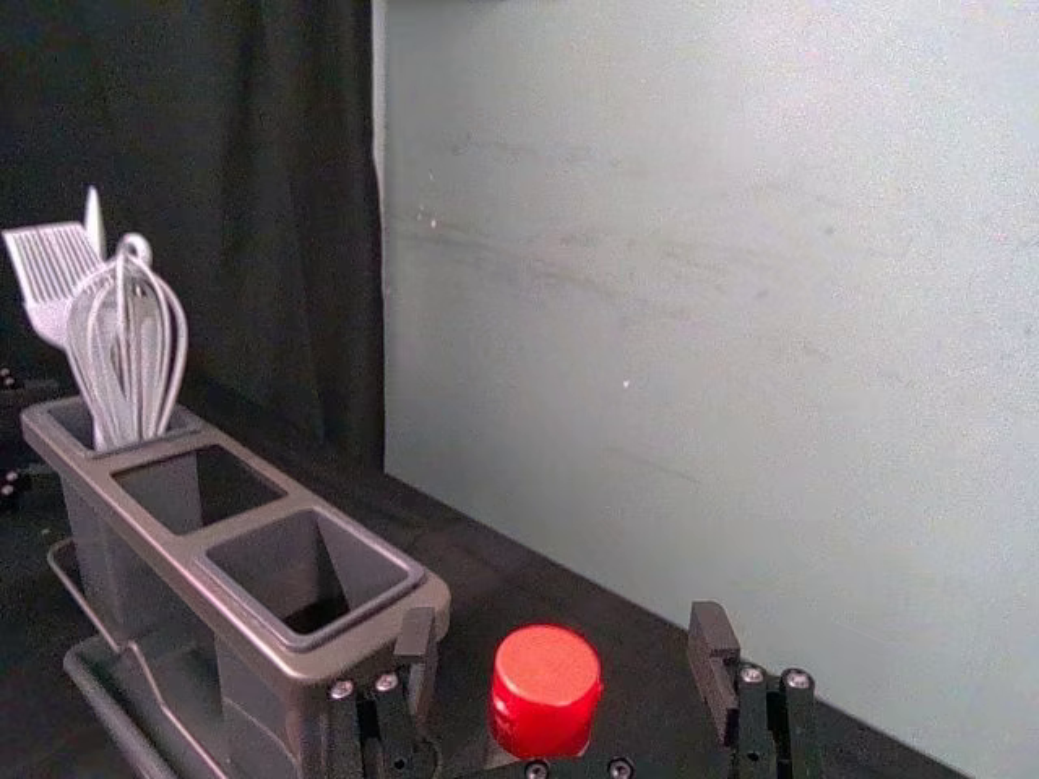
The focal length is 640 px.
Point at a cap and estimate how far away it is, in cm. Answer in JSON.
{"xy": [544, 692], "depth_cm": 16.6}
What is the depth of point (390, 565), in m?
0.223
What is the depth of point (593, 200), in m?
0.731
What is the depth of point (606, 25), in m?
0.669
